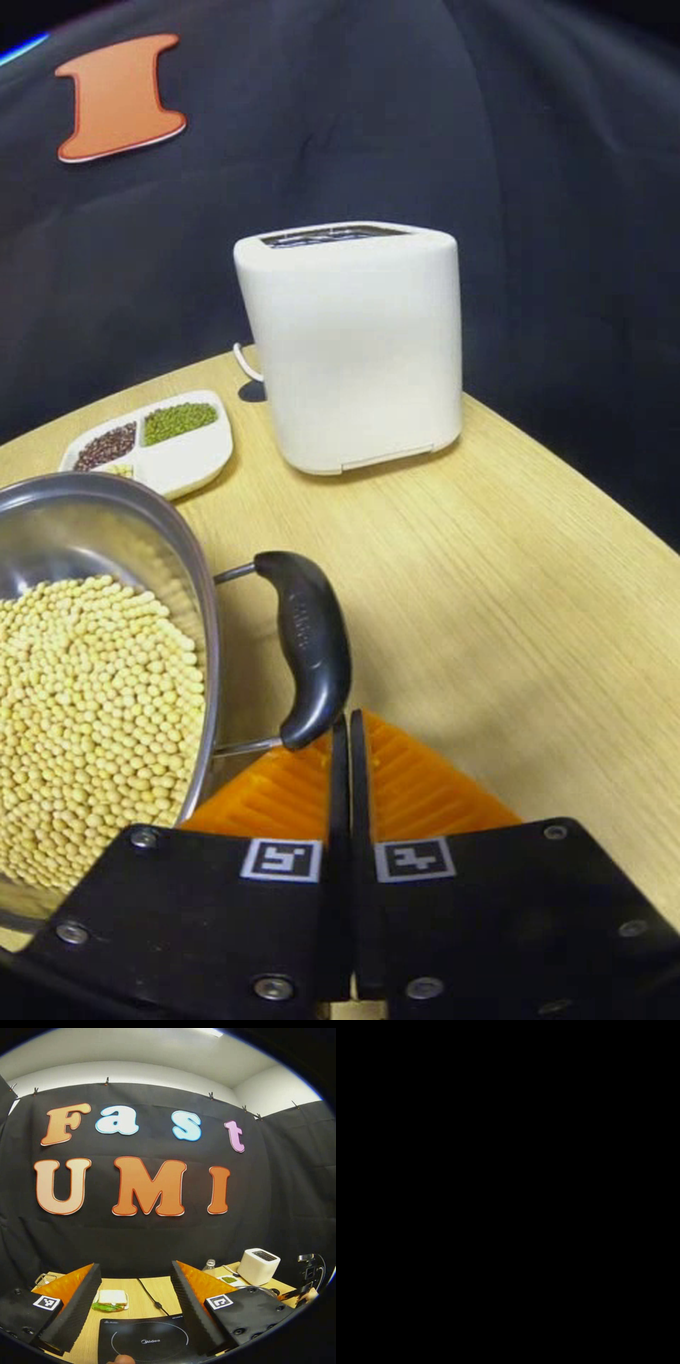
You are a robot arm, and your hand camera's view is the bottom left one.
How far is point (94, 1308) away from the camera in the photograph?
0.319 metres

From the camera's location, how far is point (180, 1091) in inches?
32.51

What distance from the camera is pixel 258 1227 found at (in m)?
1.001

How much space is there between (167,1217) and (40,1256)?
0.772m

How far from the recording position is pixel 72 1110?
596mm

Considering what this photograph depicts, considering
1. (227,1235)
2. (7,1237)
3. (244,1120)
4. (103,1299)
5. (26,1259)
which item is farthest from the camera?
(244,1120)

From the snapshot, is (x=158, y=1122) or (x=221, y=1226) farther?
(x=221, y=1226)

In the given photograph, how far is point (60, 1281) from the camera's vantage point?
7.7cm

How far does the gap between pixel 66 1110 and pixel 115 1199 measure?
686 millimetres

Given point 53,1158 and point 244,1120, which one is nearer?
point 53,1158

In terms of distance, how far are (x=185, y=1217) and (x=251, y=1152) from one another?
77.8 centimetres

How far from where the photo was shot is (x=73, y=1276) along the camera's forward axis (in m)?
0.091

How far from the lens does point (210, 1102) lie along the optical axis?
35.24 inches

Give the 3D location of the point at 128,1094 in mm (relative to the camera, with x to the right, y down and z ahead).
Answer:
(-196, -729, 710)

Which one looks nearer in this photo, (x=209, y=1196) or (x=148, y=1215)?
(x=148, y=1215)

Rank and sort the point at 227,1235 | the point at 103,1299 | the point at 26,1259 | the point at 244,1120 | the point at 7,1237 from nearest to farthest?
the point at 103,1299
the point at 7,1237
the point at 26,1259
the point at 227,1235
the point at 244,1120

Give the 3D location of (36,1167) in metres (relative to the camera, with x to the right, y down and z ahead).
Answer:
(-0.652, -0.176, 0.526)

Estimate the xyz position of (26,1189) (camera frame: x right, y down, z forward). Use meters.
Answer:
(-0.715, -0.044, 0.508)

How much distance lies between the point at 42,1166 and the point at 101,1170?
0.329 meters

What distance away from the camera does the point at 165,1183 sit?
73.1 centimetres

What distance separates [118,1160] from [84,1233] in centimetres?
43.7

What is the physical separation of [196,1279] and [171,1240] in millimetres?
676

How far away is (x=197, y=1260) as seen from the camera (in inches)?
32.13
